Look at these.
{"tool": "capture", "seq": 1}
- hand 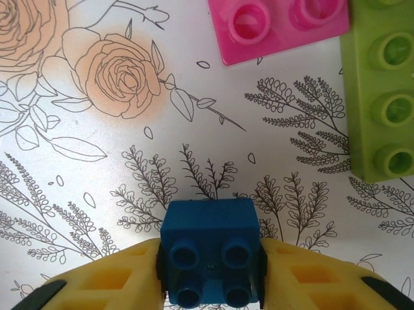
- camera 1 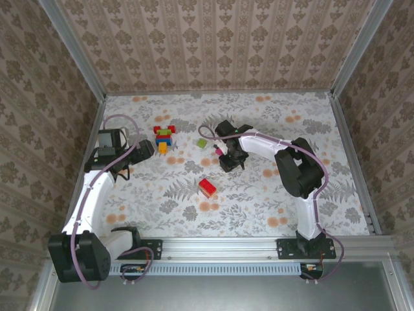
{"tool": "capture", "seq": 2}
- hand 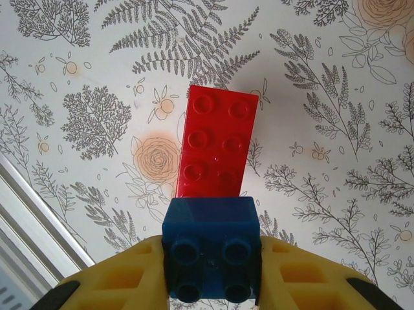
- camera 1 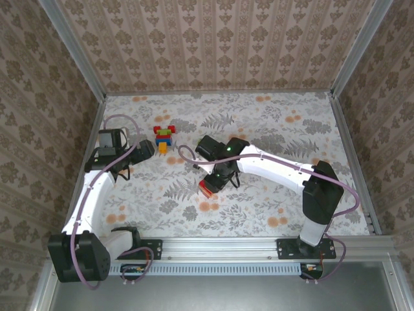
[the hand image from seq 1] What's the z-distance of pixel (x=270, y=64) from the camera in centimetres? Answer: Close to 8.1 centimetres.
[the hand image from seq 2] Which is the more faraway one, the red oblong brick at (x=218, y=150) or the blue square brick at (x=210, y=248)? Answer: The red oblong brick is further.
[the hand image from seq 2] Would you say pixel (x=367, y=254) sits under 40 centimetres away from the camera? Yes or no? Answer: yes
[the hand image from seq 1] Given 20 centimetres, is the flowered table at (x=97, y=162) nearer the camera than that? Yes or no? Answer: yes
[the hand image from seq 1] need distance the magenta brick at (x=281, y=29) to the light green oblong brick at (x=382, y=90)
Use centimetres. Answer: I'd say 3.5 centimetres.
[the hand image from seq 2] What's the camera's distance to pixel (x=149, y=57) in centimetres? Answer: I'd say 18.7 centimetres.
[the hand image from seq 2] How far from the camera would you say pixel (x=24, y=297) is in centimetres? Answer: About 25.5 centimetres from the camera.
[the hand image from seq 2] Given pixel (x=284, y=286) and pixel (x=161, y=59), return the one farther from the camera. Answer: That's pixel (x=161, y=59).
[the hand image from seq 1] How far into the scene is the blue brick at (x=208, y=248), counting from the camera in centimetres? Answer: 7.9 centimetres.
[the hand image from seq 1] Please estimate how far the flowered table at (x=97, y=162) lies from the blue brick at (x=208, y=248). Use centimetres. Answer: The distance is about 5.1 centimetres.
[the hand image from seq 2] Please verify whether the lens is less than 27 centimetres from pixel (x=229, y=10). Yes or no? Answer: yes
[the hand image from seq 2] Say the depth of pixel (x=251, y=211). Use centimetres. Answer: Roughly 8.6 centimetres from the viewpoint.
